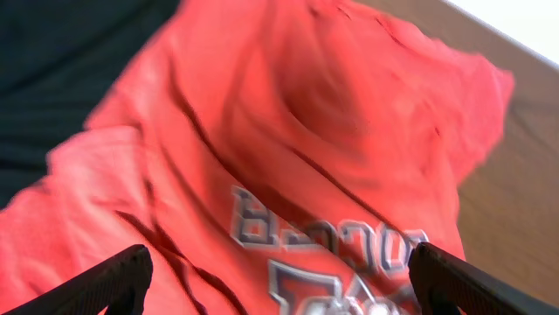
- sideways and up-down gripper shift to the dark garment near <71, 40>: 194 millimetres to the left, 55 millimetres up.
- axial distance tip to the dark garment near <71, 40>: 209 millimetres.
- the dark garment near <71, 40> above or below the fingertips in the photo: Above.
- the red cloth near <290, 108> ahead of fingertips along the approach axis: 200 millimetres.
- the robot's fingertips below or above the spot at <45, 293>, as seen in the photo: Above.
